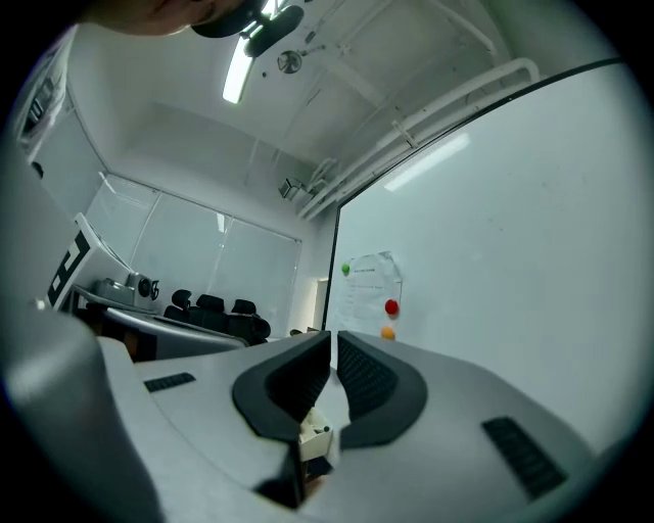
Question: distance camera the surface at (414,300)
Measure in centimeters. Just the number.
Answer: 25.8

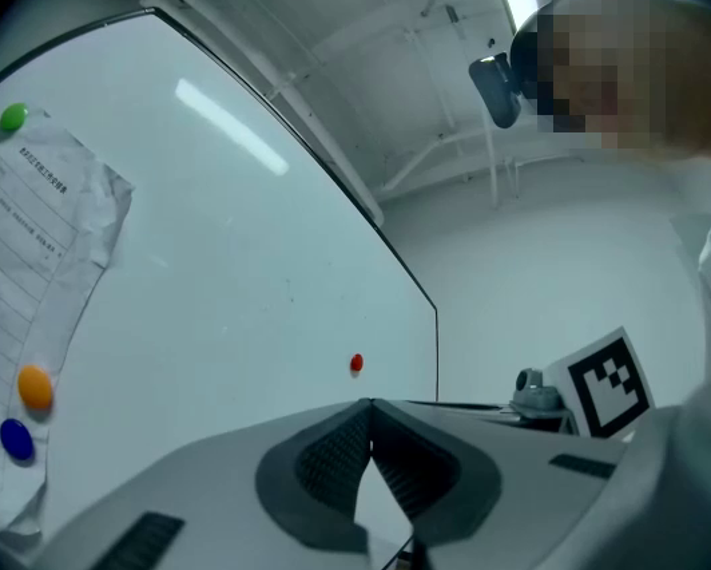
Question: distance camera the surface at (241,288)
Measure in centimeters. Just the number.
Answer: 20.0

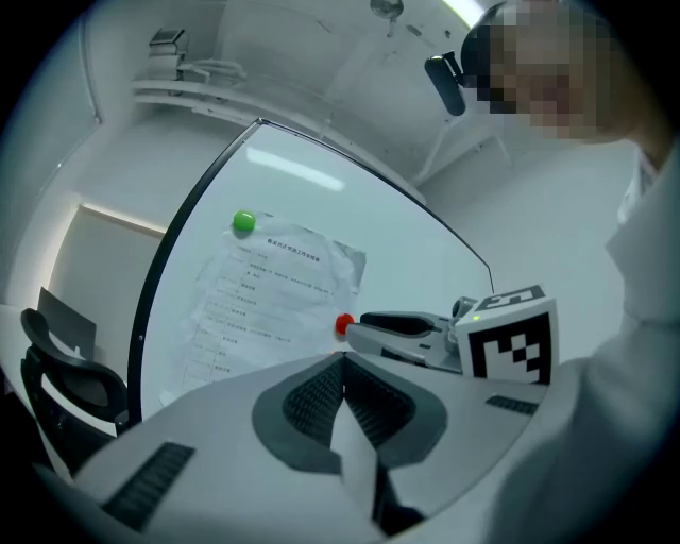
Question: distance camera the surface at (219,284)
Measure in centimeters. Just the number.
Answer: 16.3

